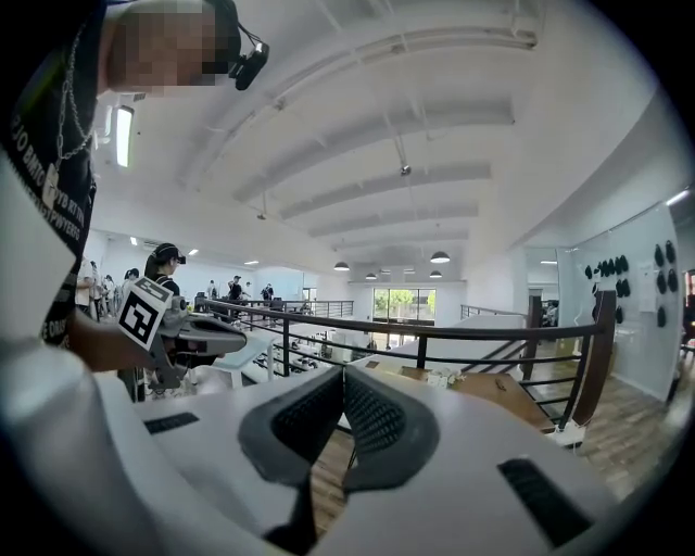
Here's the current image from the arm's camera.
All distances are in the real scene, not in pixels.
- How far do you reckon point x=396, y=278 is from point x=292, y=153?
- It comes to 17.2 ft.
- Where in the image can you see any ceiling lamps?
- x=439, y=257
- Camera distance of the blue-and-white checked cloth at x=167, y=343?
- There isn't a blue-and-white checked cloth in this view.
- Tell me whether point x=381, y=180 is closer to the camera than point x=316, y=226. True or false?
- true
